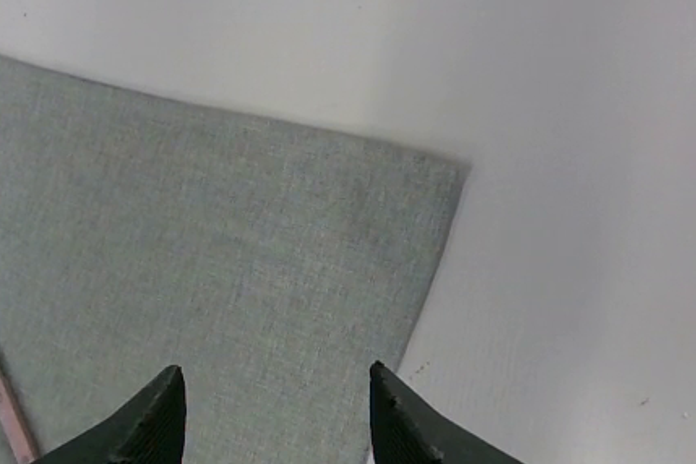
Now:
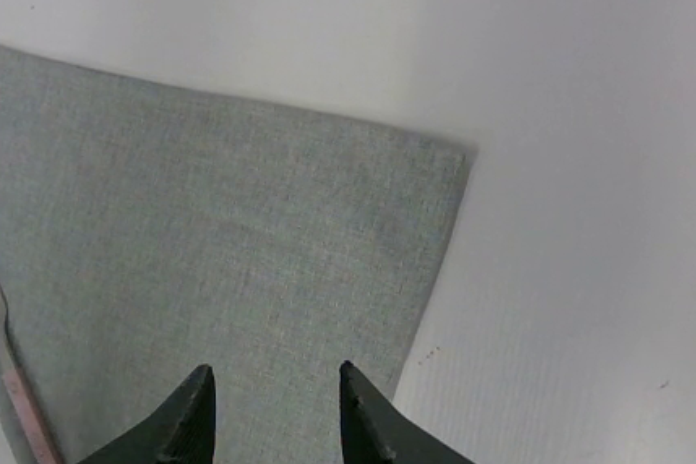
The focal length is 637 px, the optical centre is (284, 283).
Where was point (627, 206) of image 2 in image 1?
[611, 224]
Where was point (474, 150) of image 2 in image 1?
[467, 165]
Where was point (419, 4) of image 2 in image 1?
[413, 25]
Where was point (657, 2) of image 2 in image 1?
[639, 32]
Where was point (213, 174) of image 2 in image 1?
[207, 185]
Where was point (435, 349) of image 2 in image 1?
[426, 360]
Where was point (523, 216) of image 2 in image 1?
[512, 232]
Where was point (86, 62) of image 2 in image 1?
[79, 71]
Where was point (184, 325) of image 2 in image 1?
[176, 334]
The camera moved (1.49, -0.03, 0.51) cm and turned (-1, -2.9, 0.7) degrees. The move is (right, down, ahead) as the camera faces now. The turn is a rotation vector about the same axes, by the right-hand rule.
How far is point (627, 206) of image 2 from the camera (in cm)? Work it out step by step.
Same point in image 1: (611, 224)
Lens distortion: small
Corrected for the turn = (611, 224) rotated by (1, 2.9, -0.7) degrees = (653, 207)
Disparity in x = 653 - 627 = 26 px
Pixels from centre = 653 - 284 = 369 px
Depth = (focal length · move right - pixels from centre · move ahead) / disparity = (637 · 1.49 - 369 · 0.51) / 26 = (949.13 - 188.19) / 26 = 760.94 / 26 = 29.3 cm
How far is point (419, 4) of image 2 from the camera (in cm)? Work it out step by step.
Same point in image 1: (413, 25)
Lens distortion: small
Corrected for the turn = (413, 25) rotated by (1, 2.9, -0.7) degrees = (445, 7)
Disparity in x = 445 - 419 = 26 px
Pixels from centre = 445 - 284 = 161 px
Depth = (focal length · move right - pixels from centre · move ahead) / disparity = (637 · 1.49 - 161 · 0.51) / 26 = (949.13 - 82.11) / 26 = 867.02 / 26 = 33.3 cm
